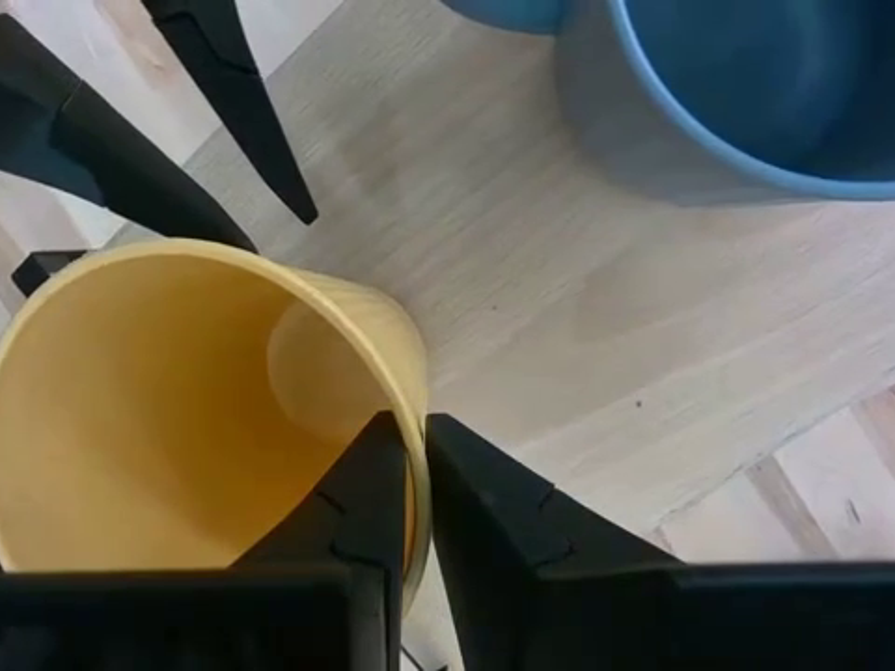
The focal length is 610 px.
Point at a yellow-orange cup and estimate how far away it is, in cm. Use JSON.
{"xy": [178, 420], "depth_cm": 15.2}
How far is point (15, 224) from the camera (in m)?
0.39
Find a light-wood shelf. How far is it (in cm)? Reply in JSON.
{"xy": [560, 317], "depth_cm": 19.6}
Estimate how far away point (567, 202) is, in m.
0.19
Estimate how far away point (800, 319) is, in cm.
18.3
